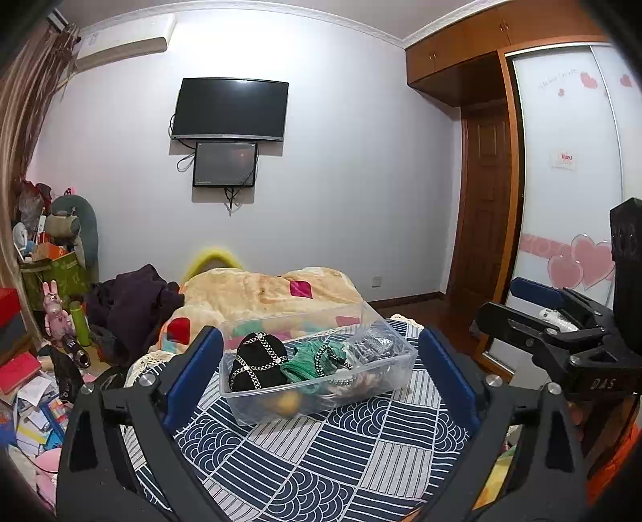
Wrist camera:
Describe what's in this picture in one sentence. A bedroom seen between dark gripper arms, with a clear plastic bin of fabric items on a patterned bed, a TV mounted on the white wall, clutter on the left and a wardrobe on the right.
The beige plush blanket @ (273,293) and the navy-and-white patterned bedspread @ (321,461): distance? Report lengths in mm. about 675 millimetres
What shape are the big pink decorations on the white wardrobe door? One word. Heart
